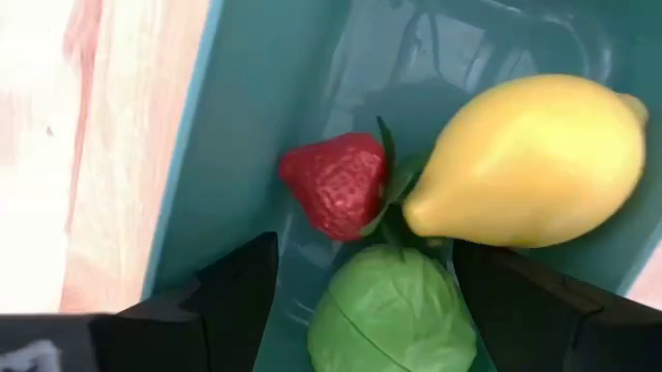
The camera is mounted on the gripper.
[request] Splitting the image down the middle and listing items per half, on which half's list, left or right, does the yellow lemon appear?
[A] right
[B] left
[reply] [A] right
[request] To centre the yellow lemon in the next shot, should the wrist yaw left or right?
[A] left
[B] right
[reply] [B] right
